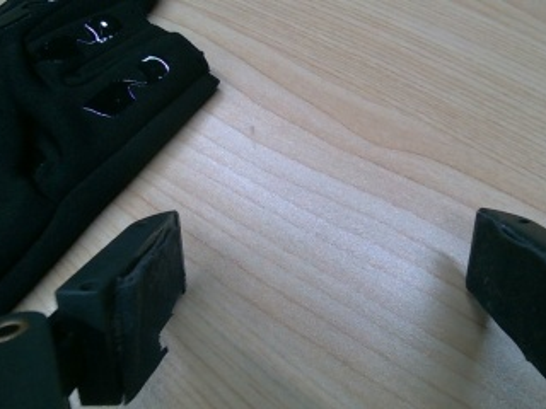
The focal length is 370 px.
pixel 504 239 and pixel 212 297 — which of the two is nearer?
pixel 504 239

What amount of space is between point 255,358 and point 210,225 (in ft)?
0.131

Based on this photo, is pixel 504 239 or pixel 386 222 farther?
pixel 386 222

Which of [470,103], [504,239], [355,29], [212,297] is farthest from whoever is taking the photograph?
[355,29]

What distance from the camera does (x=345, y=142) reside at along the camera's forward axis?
0.409 ft

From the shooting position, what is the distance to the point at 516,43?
0.481 ft

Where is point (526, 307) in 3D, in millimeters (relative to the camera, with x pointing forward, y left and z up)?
(67, -48, -20)

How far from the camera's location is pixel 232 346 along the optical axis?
95 millimetres

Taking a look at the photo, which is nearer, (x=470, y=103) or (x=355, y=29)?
(x=470, y=103)

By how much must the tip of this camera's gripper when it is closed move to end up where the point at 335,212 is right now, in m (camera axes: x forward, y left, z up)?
(0.000, -0.004, 0.004)

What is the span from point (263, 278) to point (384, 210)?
0.138 ft

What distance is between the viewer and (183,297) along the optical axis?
0.332ft

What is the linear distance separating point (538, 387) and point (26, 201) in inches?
5.65

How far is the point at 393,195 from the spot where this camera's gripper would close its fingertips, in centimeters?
2.4

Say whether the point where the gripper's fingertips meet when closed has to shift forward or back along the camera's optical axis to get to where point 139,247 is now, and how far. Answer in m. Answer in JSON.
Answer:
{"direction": "back", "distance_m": 0.040}

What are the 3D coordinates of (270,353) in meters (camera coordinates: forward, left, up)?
(0.093, 0.001, -0.038)

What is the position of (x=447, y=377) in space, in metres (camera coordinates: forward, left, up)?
(0.088, -0.043, -0.043)

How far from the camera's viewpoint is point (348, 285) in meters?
0.101

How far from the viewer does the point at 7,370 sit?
1.98 inches

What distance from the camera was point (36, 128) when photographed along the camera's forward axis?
0.117 m

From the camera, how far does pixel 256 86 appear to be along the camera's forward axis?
140 mm

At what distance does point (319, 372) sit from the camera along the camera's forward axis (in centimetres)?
9.1

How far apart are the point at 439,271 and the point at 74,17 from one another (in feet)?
0.499

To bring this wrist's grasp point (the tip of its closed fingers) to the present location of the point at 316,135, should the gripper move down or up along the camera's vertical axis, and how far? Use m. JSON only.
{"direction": "up", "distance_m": 0.030}

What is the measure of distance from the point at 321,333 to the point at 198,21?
13.6 cm

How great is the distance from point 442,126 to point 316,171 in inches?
1.92

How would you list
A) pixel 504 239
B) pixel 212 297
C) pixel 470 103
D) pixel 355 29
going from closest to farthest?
pixel 504 239, pixel 212 297, pixel 470 103, pixel 355 29
